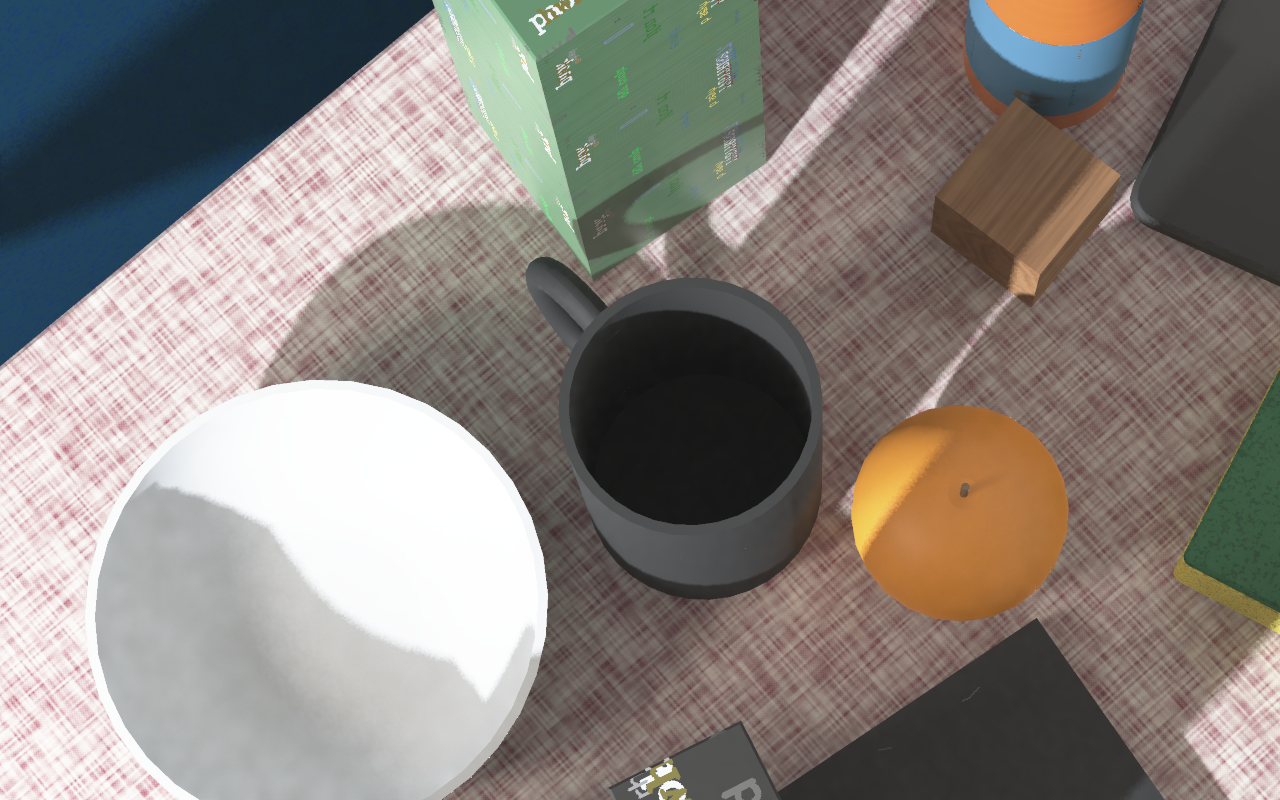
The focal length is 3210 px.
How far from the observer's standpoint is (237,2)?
5.570 ft

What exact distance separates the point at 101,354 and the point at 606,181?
0.640 ft

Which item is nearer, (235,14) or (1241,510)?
(1241,510)

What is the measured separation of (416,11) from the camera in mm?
1891

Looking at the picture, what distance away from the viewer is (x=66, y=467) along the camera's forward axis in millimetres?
1039

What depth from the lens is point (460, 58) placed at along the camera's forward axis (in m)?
0.985

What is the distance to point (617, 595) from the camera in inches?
40.16

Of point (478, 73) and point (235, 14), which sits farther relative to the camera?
point (235, 14)

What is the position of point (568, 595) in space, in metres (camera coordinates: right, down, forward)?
(-0.023, 0.062, 1.021)

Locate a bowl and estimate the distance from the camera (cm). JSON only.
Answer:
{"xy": [316, 601], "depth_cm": 102.1}

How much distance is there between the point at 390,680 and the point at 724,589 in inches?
4.32

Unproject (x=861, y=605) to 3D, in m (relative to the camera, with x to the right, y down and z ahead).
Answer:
(0.070, 0.065, 1.015)

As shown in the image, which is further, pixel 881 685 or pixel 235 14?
pixel 235 14

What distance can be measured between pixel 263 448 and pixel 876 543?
0.648 ft

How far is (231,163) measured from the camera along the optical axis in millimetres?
1875

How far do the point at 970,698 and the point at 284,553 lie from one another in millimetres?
222

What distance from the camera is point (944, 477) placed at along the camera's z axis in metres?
0.961

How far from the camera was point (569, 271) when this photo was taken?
3.107 ft
